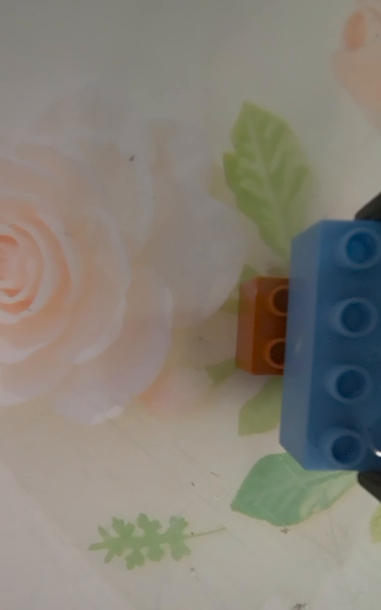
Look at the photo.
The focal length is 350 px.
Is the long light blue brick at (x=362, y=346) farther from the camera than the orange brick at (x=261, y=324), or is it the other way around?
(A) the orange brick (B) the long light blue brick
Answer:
(A) the orange brick
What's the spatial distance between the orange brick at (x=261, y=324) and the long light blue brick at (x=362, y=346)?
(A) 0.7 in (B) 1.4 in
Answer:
(B) 1.4 in
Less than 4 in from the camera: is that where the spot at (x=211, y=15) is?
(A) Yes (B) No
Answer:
(B) No
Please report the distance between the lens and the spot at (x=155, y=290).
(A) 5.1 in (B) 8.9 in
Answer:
(A) 5.1 in
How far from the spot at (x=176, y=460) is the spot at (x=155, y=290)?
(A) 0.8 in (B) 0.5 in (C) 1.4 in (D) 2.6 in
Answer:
(D) 2.6 in
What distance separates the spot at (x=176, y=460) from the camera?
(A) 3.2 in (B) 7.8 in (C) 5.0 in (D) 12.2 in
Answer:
(C) 5.0 in
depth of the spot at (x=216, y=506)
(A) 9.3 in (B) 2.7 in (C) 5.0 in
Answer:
(C) 5.0 in
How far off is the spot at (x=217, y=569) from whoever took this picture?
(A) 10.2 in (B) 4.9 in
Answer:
(B) 4.9 in
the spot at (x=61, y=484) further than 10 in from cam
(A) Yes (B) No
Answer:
(B) No
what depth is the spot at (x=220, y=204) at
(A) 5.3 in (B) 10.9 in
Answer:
(A) 5.3 in
